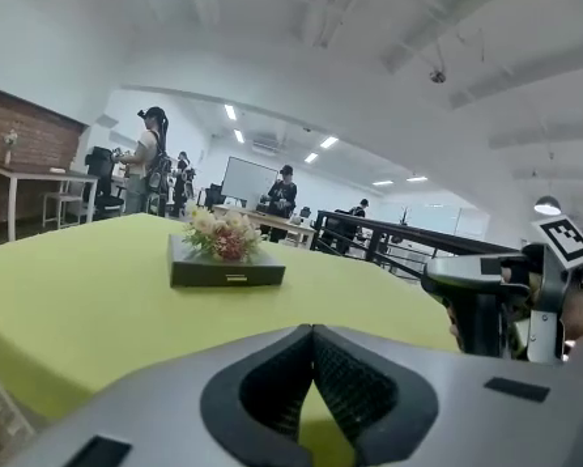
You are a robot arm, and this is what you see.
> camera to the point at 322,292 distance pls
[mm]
466 millimetres
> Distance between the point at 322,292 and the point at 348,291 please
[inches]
3.7 inches
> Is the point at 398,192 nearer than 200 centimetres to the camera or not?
no
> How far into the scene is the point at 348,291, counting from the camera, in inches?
20.3 inches
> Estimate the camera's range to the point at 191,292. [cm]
31.6 centimetres
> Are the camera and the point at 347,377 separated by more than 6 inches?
no
